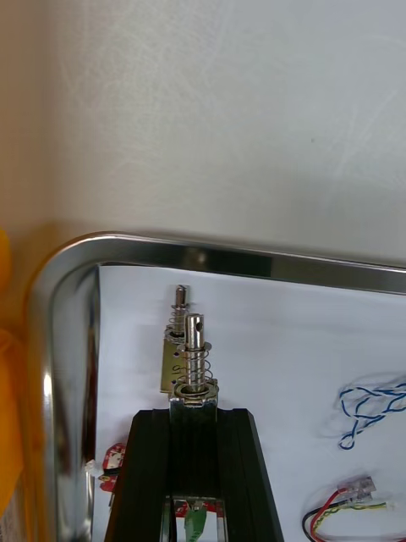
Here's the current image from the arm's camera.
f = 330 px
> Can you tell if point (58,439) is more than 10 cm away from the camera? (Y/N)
Y
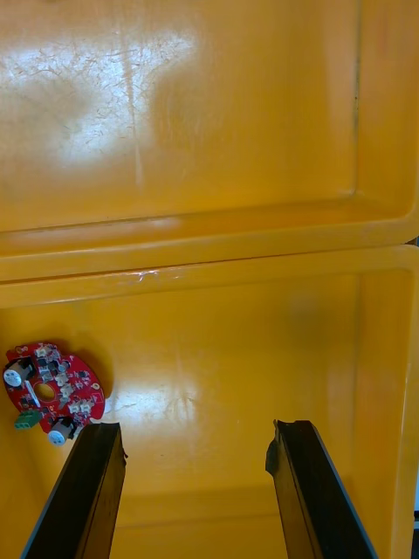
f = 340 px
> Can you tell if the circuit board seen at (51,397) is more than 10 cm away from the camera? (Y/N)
Y
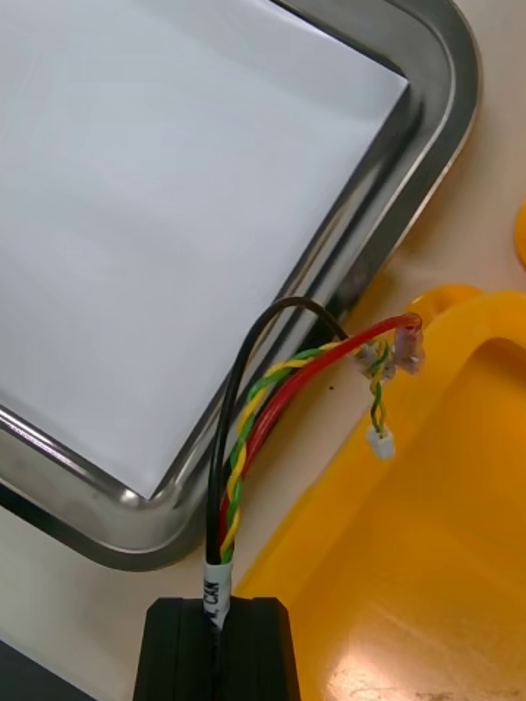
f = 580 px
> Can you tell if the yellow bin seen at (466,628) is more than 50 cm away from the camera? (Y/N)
N
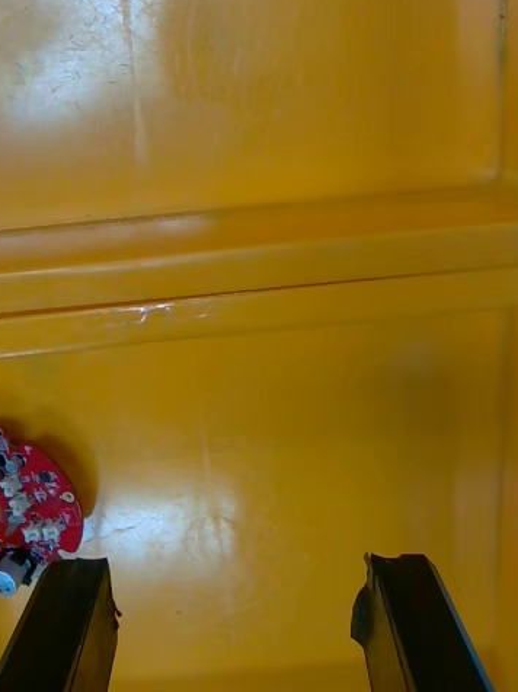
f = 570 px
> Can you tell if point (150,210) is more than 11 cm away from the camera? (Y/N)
Y
